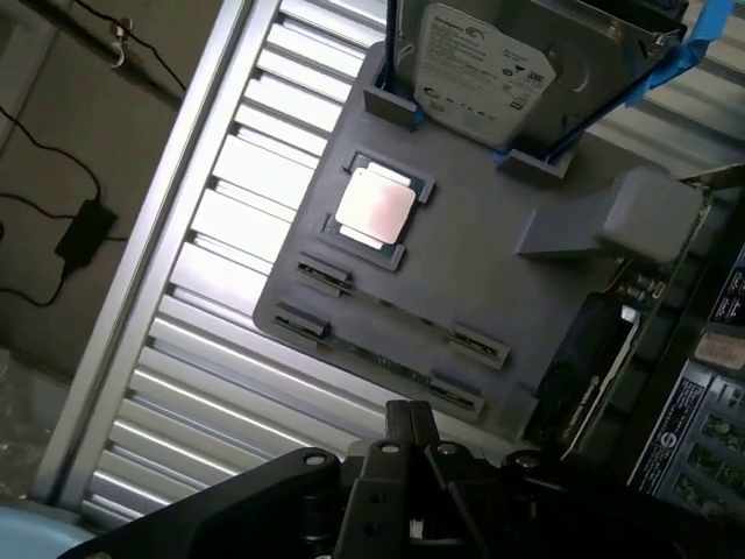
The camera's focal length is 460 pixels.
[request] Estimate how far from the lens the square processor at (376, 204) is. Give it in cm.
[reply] Maybe 29 centimeters.
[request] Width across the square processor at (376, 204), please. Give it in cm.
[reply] Looks like 4 centimeters.
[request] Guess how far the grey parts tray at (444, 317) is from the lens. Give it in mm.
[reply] It's 302 millimeters away.
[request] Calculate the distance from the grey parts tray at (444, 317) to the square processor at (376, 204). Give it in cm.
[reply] It comes to 9 centimeters.
